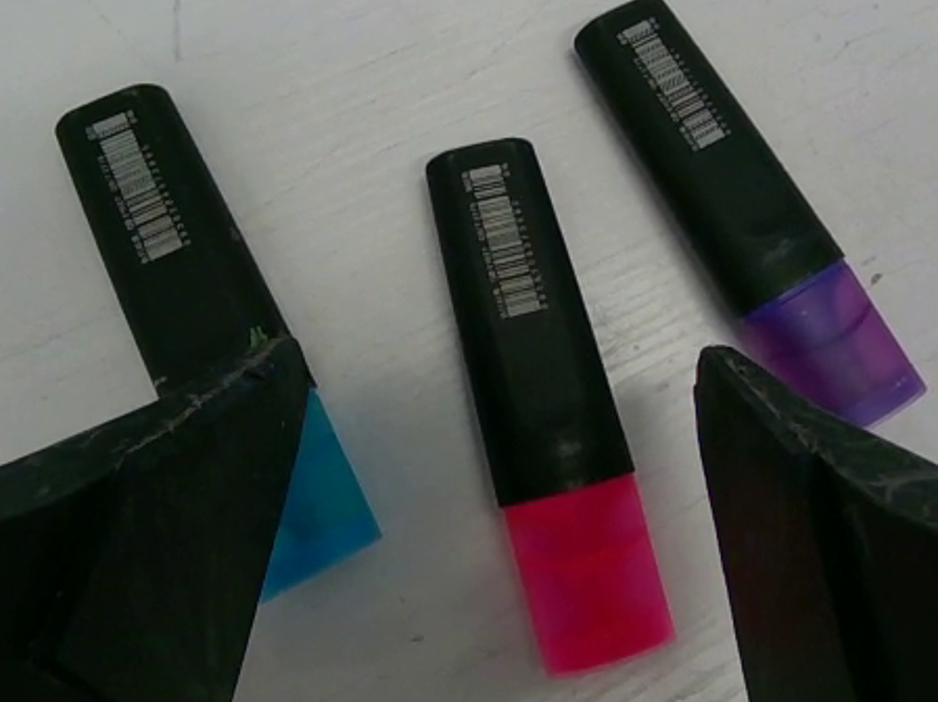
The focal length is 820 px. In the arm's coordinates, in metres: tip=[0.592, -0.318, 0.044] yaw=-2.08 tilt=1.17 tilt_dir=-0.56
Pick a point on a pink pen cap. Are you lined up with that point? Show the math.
Pink pen cap: pixel (556, 450)
Spot straight below the gripper: (491, 372)
Gap right in the image ≈ 0.013 m
Gap up in the image ≈ -0.015 m
Image right, in the arm's axes = (cos(yaw), sin(yaw)) = (cos(-2.08), sin(-2.08)) = (-0.487, -0.873)
Image up, in the arm's axes = (-sin(yaw), cos(yaw)) = (0.873, -0.487)
Move = gap right × image right + gap up × image up = 0.013 × (-0.487, -0.873) + (-0.015) × (0.873, -0.487) = (-0.019, -0.004) m
Goal = tip + move = (0.592, -0.318) + (-0.019, -0.004) = (0.573, -0.322) m
Length of the move = √((-0.019)² + (-0.004)²) = 0.019 m
Lined up (within 0.02 m)? 0.019 < 0.02, so yes
